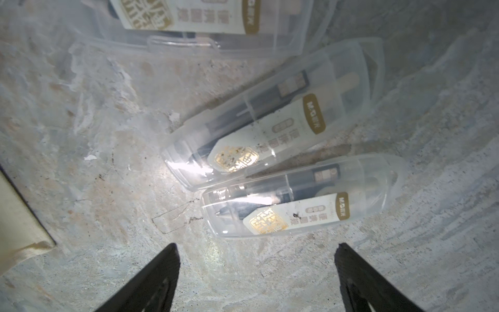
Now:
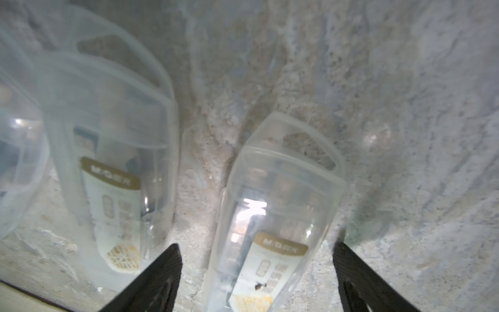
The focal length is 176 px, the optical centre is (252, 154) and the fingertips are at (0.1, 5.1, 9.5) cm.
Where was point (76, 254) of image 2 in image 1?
[124, 114]
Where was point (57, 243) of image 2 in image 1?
[118, 91]
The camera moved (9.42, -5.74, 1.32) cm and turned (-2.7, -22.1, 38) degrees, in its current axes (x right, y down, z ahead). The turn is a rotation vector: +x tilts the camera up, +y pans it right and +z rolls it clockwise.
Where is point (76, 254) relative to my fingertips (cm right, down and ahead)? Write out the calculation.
In image 1: (124, 114)
Lens distortion: small
With the camera's turn undone = (124, 114) rotated by (2.7, 22.1, -38) degrees = (204, 167)
Parallax in x = 204 - 76 = 128 px
Pixels from centre = 204 - 252 = -48 px
Depth = (focal length * move right - pixels from centre * move ahead) / parallax = (176 * 9.42 - (-48) * 1.32) / 128 = (1657.92 - (-63.36)) / 128 = 1721.28 / 128 = 13.4 cm
Right of the camera: about -13.6 cm
Down from the camera: about 7.1 cm
Offset = (right, down, depth) - fingertips = (-13.6, 7.1, 13.4) - (0.1, 5.1, 9.5) = (-13.7, 2.0, 3.9) cm
Would the fingertips close on that exact spot? no
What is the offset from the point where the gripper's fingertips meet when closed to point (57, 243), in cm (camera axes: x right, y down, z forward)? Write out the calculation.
In image 1: (118, 91)
Lens distortion: small
With the camera's turn undone = (118, 91) rotated by (2.7, 22.1, -38) degrees = (190, 154)
Parallax in x = 190 - 57 = 133 px
Pixels from centre = 190 - 252 = -62 px
Depth = (focal length * move right - pixels from centre * move ahead) / parallax = (176 * 9.42 - (-62) * 1.32) / 133 = (1657.92 - (-81.84)) / 133 = 1739.76 / 133 = 13.1 cm
Right of the camera: about -14.7 cm
Down from the camera: about 6.2 cm
Offset = (right, down, depth) - fingertips = (-14.7, 6.2, 13.1) - (0.1, 5.1, 9.5) = (-14.8, 1.1, 3.6) cm
Would the fingertips close on that exact spot? no
